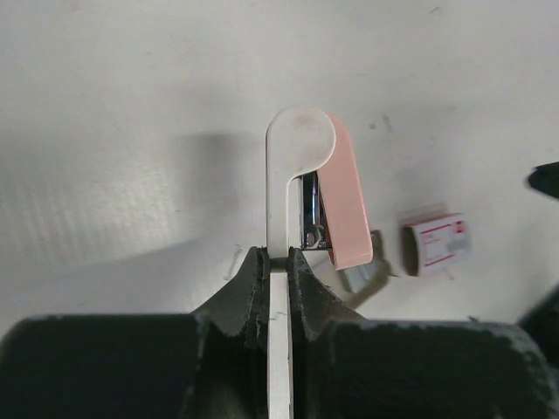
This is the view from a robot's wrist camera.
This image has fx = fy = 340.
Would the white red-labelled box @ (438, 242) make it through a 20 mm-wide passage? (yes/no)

no

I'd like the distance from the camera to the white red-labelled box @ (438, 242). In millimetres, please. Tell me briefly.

That's 263 mm.

